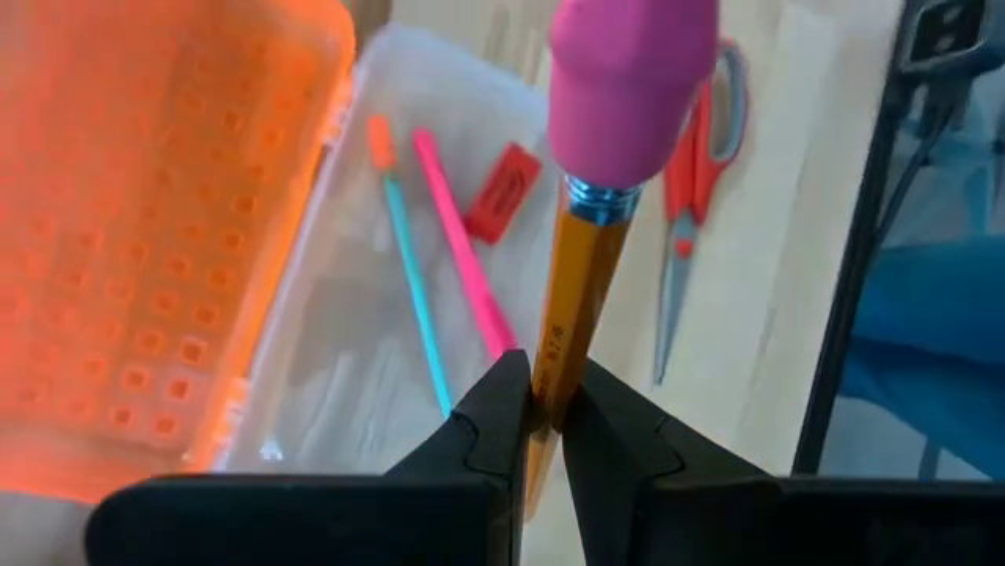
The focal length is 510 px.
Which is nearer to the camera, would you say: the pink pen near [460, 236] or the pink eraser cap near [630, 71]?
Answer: pink eraser cap
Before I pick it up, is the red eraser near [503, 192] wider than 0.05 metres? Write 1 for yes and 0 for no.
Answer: 0
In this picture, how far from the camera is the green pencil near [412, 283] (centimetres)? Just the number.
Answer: 25.5
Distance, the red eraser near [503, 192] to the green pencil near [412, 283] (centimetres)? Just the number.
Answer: 6.5
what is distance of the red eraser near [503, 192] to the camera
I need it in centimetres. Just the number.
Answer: 25.7
